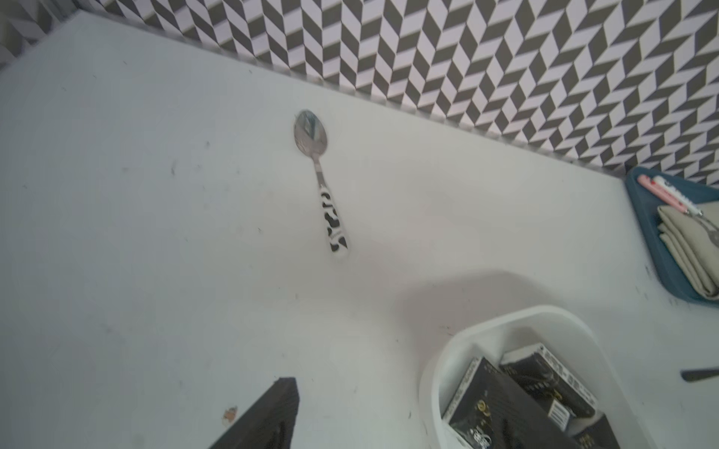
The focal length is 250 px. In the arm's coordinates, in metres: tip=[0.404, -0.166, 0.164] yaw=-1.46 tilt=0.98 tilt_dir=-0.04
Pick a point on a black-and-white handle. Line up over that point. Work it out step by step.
Black-and-white handle: at (333, 220)
Going straight down, the gripper lands at: (334, 377)
Offset right in the picture ≈ -0.012 m
Offset up in the picture ≈ 0.142 m
Picture right, in the arm's axes = (cos(yaw), sin(yaw)) = (cos(-1.46), sin(-1.46)) = (0.111, -0.994)
Picture up, in the arm's axes = (-sin(yaw), cos(yaw)) = (0.994, 0.111)
Move = offset right * picture right + offset up * picture up = -0.012 * (0.111, -0.994) + 0.142 * (0.994, 0.111) = (0.140, 0.028) m
New position = tip + move = (0.404, -0.166) + (0.140, 0.028) = (0.544, -0.138) m
Distance to move = sqrt(0.140^2 + 0.028^2) = 0.143 m
Lined up before moving (within 0.02 m)? 0.143 >= 0.02, so no
